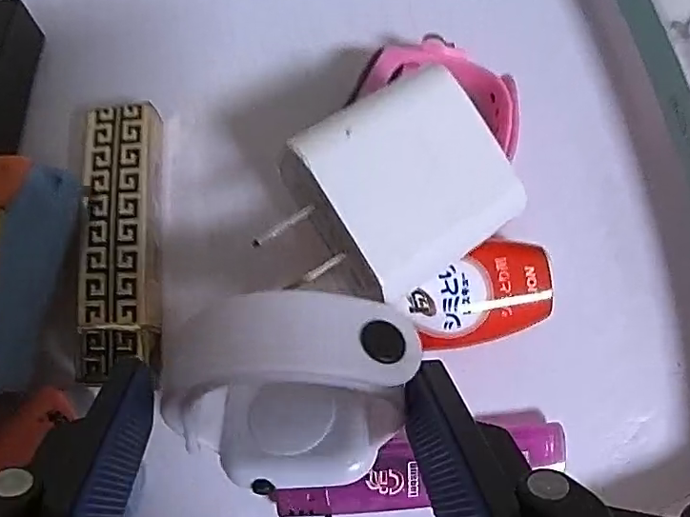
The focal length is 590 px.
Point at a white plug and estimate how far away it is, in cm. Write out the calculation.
Pixel: (402, 179)
Edges: (330, 116), (429, 277)
Span in pixels = √((429 − 330)² + (277 − 116)²) = 189 px
Actual span ≈ 4.0 cm
Depth = focal length × actual span / span in pixels = 590 × 4.0 / 189 = 12.5 cm
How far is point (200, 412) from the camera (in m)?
0.129
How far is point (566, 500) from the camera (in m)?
0.070
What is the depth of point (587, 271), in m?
0.159
